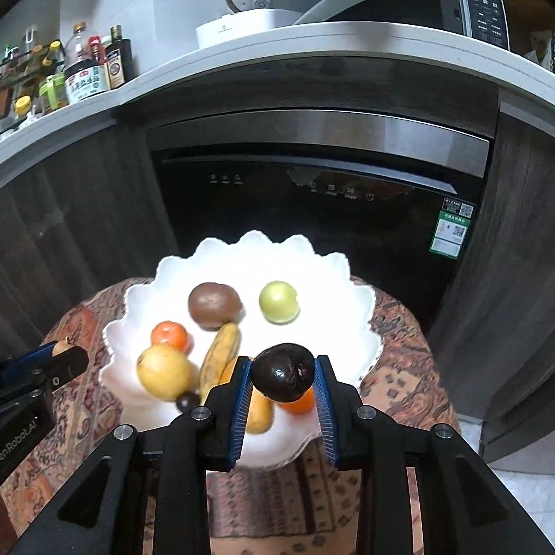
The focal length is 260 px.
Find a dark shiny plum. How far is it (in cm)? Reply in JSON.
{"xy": [283, 372], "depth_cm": 10.6}
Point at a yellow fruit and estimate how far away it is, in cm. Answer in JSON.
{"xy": [165, 372], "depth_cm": 21.7}
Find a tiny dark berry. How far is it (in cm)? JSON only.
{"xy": [187, 401], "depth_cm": 22.5}
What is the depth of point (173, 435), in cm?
6.3
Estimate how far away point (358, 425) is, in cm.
7.1
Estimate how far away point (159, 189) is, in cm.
51.7
